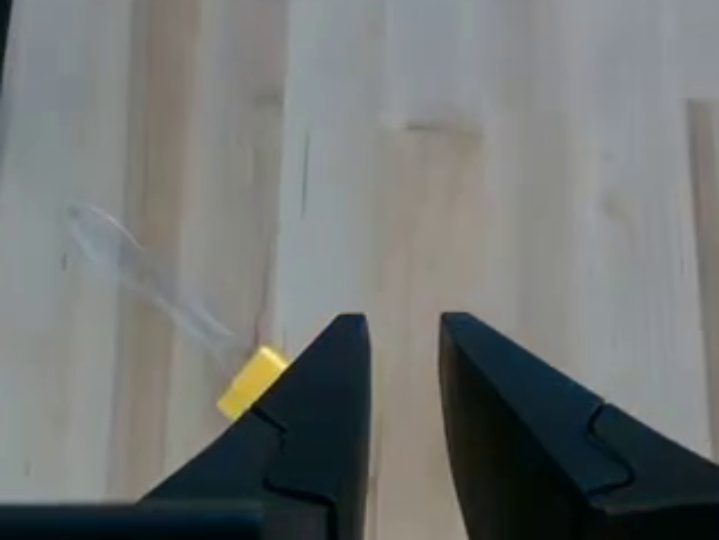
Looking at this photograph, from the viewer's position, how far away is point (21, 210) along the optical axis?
13.36 inches

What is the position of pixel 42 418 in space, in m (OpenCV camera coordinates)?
(-0.138, 0.064, 0.324)

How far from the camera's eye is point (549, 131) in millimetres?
322

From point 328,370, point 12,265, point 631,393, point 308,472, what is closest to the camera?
point 308,472

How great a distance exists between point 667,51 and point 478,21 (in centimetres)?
8.4

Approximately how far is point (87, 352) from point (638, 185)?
0.818 feet

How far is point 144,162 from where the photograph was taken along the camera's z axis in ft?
1.107

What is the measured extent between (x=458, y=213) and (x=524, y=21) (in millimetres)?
94

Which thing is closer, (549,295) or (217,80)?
(549,295)

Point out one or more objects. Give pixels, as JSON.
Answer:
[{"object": "clear handle", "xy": [135, 272]}]

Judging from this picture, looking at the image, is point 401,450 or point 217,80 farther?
point 217,80

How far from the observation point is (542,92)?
0.325m

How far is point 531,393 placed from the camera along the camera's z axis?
0.260 ft

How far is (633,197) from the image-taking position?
0.314 meters

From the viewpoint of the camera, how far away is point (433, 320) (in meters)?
0.314

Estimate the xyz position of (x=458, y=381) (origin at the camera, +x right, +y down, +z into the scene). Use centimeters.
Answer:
(1.2, 1.4, 9.4)

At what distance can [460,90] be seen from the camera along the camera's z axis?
0.329 meters

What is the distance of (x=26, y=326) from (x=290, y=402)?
0.291 meters
